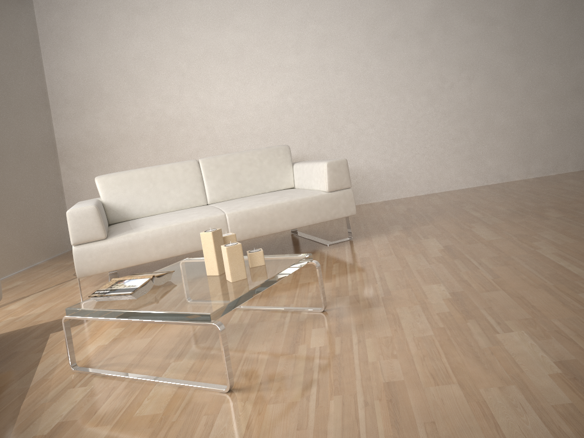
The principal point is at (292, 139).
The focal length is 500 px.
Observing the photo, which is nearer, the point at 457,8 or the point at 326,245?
the point at 326,245

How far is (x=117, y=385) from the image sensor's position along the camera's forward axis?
1756 mm

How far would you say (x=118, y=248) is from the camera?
2.86 m

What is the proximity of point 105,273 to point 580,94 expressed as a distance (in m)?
4.64

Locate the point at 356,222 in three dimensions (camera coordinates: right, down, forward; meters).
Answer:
(0.54, 0.69, 4.17)

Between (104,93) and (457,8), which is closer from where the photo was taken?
(457,8)

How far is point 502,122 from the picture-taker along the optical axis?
5.00m

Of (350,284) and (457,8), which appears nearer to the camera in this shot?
(350,284)

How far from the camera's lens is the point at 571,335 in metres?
1.57

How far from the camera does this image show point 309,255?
2.15 meters

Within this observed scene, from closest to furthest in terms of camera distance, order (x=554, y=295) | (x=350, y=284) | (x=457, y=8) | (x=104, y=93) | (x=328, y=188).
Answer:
(x=554, y=295) < (x=350, y=284) < (x=328, y=188) < (x=457, y=8) < (x=104, y=93)

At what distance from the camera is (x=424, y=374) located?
1476mm

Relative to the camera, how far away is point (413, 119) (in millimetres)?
5076

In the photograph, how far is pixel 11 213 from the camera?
4514 millimetres

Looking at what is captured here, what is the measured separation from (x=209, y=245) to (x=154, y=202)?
5.23 ft

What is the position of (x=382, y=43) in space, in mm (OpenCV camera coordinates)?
(923, -980, 5098)

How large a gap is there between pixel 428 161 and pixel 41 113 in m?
4.04

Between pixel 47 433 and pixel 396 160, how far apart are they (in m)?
4.07

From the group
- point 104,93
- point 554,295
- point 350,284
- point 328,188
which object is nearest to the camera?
point 554,295

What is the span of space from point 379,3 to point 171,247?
336cm

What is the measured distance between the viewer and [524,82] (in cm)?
498

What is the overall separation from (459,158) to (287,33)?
7.13ft

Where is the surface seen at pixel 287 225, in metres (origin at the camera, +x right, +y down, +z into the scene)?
(-0.03, 0.55, 3.20)
